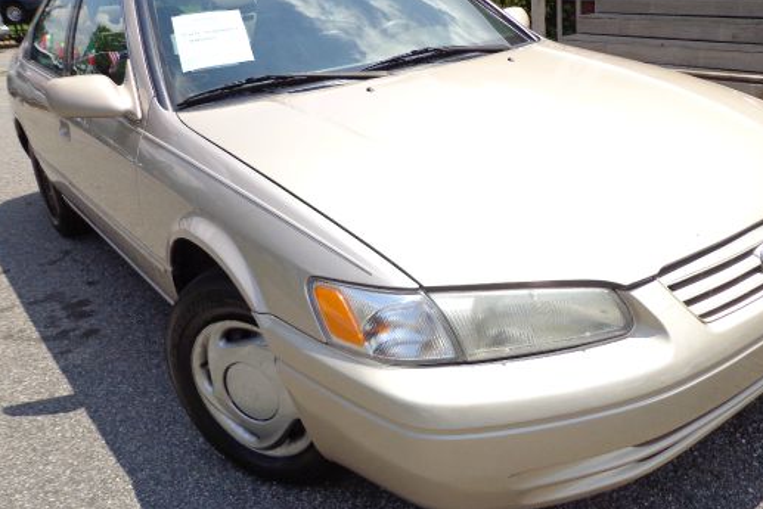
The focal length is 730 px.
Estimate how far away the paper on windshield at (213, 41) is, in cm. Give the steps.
Edge pixels: (173, 45), (248, 33)
True size ≈ 27.2 cm
Size in pixels = √((248 - 173)² + (45 - 33)²) = 76 px
Depth = focal length × true size / size in pixels = 730 × 27.2 / 76 = 261.3 cm
